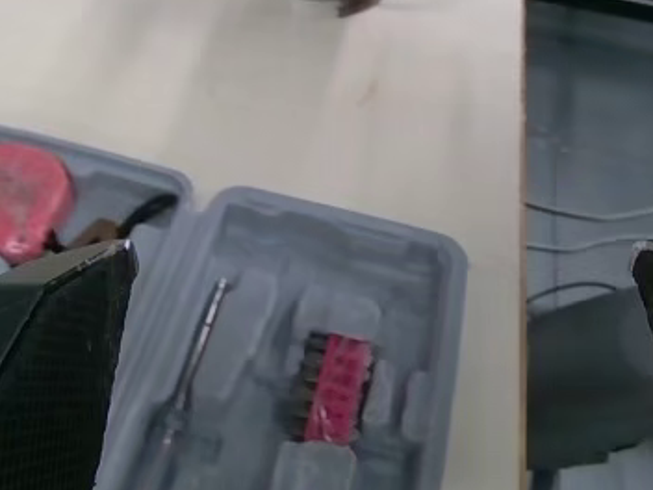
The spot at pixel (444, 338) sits 0.310 metres from the camera.
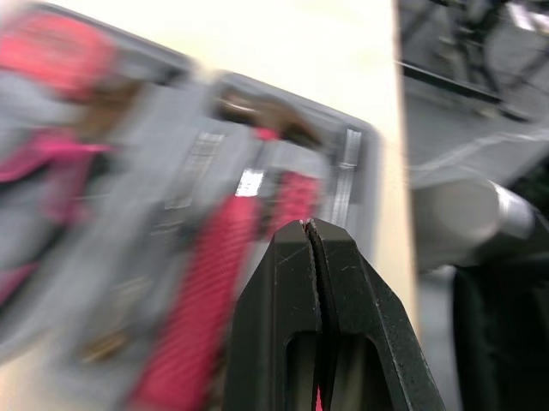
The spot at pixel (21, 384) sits 0.110 metres from the camera.
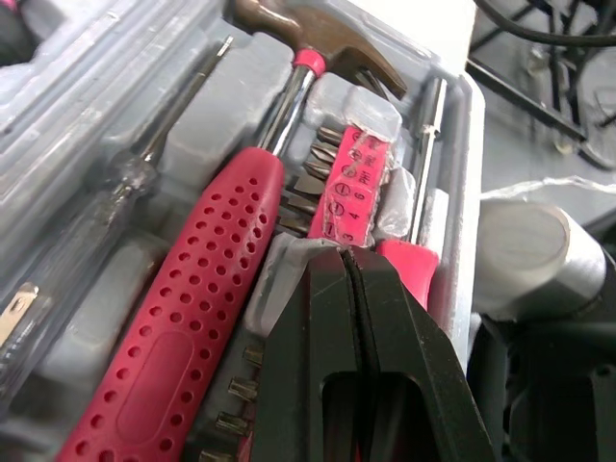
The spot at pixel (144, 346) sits 0.081 metres from the camera.
